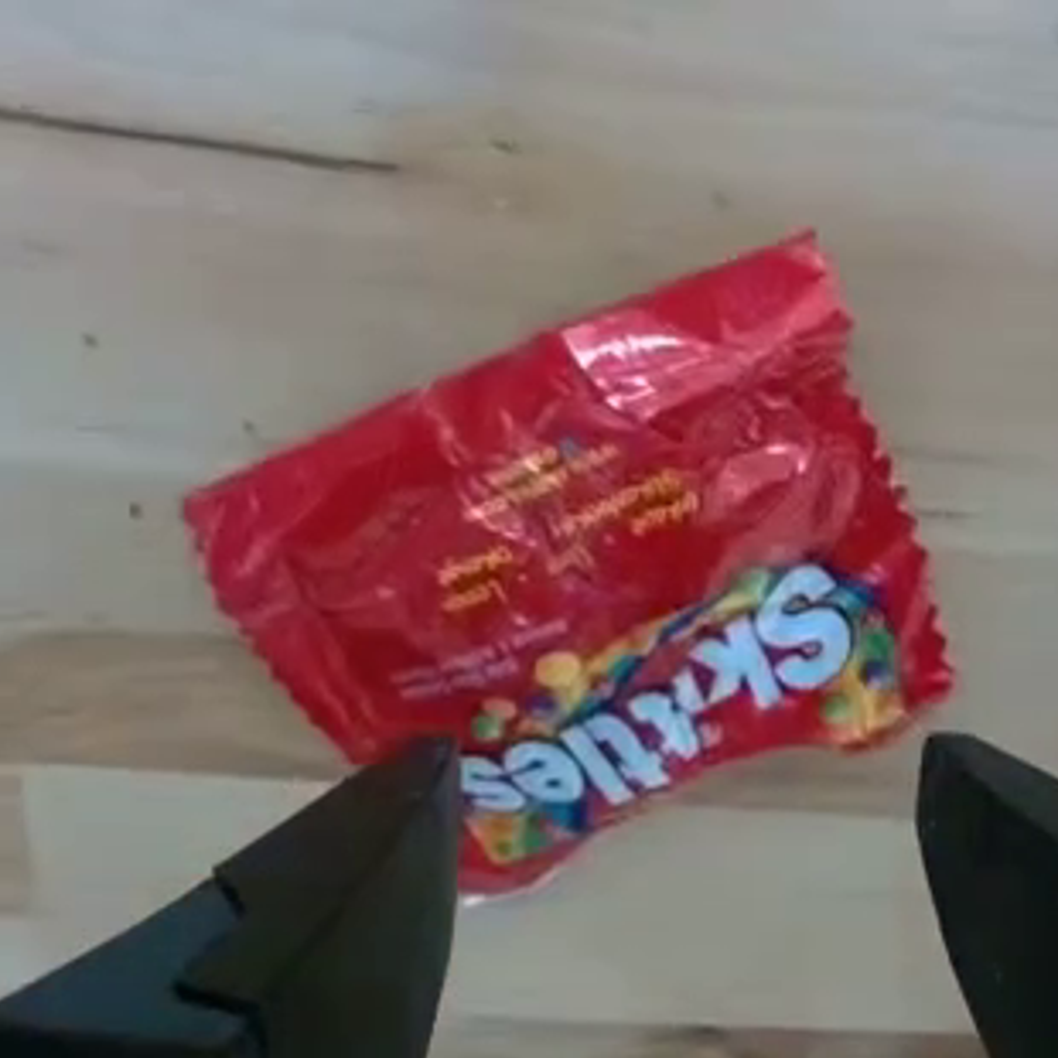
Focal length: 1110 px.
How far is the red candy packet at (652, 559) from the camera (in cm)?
13.7
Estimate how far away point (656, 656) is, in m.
0.133
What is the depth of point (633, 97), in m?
0.117
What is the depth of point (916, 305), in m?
0.130
